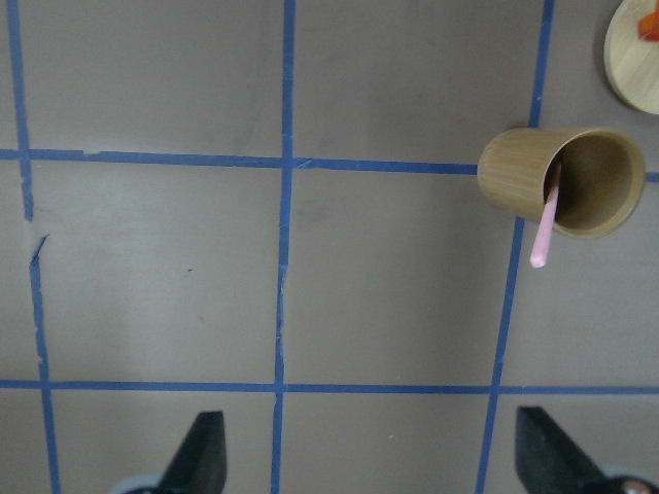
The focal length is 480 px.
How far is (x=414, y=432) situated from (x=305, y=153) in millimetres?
334

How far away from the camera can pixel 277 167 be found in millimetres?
461

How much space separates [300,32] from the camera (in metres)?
0.433

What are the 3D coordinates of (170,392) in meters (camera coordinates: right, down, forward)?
(-0.177, 0.160, 0.510)

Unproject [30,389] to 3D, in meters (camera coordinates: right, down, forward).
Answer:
(-0.323, 0.154, 0.500)

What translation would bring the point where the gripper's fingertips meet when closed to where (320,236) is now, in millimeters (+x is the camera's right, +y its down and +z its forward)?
(-26, -68, 320)

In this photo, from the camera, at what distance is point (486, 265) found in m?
0.497

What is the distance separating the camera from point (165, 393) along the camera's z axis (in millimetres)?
510

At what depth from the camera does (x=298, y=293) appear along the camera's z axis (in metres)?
0.492

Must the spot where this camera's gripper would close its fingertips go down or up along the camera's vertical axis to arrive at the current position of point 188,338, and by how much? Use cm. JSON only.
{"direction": "down", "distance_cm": 3.8}

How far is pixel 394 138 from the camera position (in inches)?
18.14

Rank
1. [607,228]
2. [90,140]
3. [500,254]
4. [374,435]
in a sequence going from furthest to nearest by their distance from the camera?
[374,435]
[500,254]
[90,140]
[607,228]

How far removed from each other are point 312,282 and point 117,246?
0.196 metres

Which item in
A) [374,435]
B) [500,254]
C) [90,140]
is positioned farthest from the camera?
[374,435]

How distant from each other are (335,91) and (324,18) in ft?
0.211

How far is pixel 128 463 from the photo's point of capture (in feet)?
1.732

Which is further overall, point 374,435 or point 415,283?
point 374,435

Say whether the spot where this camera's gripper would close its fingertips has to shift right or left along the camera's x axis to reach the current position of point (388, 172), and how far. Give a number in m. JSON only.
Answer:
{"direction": "right", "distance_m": 0.041}

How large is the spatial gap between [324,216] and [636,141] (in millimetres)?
322

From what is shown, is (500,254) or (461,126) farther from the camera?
(500,254)

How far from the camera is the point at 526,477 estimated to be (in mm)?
138

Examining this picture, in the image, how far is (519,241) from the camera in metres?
0.493

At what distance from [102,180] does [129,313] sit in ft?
0.447

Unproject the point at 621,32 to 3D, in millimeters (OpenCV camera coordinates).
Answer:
(265, -197, 439)

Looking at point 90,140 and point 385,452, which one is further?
point 385,452

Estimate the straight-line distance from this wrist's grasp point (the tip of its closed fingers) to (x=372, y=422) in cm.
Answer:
40.0

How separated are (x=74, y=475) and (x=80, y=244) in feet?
0.881
